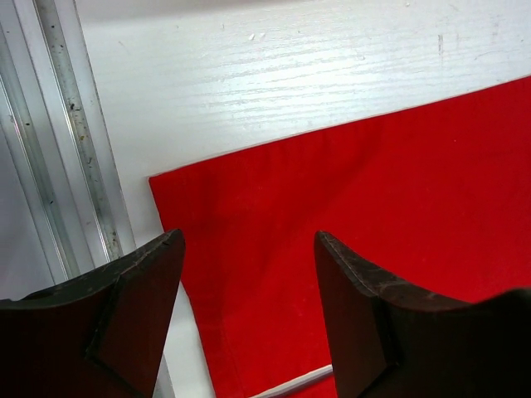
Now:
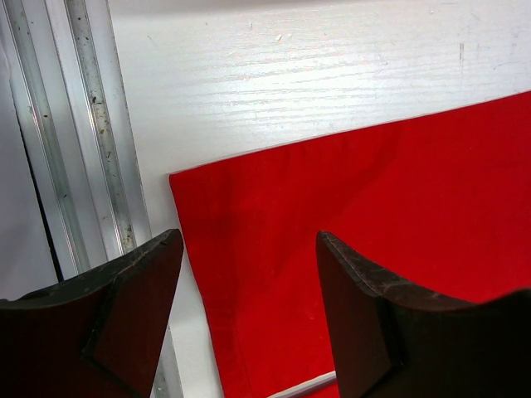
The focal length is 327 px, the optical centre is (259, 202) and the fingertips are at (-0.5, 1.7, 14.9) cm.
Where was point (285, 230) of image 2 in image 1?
[269, 228]
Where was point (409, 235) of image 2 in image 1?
[396, 229]
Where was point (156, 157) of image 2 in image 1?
[134, 161]
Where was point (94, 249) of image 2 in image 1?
[81, 253]
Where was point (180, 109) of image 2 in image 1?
[156, 113]
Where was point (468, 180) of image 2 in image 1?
[454, 172]
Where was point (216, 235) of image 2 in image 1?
[199, 235]
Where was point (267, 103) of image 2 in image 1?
[243, 103]
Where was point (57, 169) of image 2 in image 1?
[42, 176]
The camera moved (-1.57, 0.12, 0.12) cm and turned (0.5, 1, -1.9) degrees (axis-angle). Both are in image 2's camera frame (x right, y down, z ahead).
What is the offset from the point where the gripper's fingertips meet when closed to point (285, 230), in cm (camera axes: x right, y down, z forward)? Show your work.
In image 1: (269, 228)
Lens distortion: small
Without the rotation = (269, 228) rotated by (-0.5, -1, 1.9) degrees = (262, 231)
Disparity in x = 262 - 285 = -23 px
Pixels from centre = 262 - 259 = 3 px
Depth = (focal length · move right - pixels from centre · move ahead) / disparity = (327 · (-1.57) - 3 · 0.12) / (-23) = (-513.39 - 0.36) / (-23) = -513.75 / (-23) = 22.3 cm
Right of the camera = (x - centre x) · depth / focal length = (285 - 259) · 22.3 / 327 = 1.8 cm
Down from the camera = (y - centre y) · depth / focal length = (230 - 202) · 22.3 / 327 = 1.9 cm
Offset = (right, down, depth) - fingertips = (1.8, 1.9, 22.3) - (-0.5, 1.7, 14.9) = (2.3, 0.2, 7.4) cm
Between the fingers? no
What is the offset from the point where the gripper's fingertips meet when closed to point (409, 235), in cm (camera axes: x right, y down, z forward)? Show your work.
In image 1: (396, 229)
Lens distortion: small
Without the rotation = (396, 229) rotated by (-0.5, -1, 1.9) degrees = (388, 236)
Disparity in x = 388 - 409 = -21 px
Pixels from centre = 388 - 259 = 129 px
Depth = (focal length · move right - pixels from centre · move ahead) / disparity = (327 · (-1.57) - 129 · 0.12) / (-21) = (-513.39 - 15.48) / (-21) = -528.87 / (-21) = 25.2 cm
Right of the camera = (x - centre x) · depth / focal length = (409 - 259) · 25.2 / 327 = 11.6 cm
Down from the camera = (y - centre y) · depth / focal length = (235 - 202) · 25.2 / 327 = 2.5 cm
Offset = (right, down, depth) - fingertips = (11.6, 2.5, 25.2) - (-0.5, 1.7, 14.9) = (12.1, 0.8, 10.3) cm
Between the fingers? no
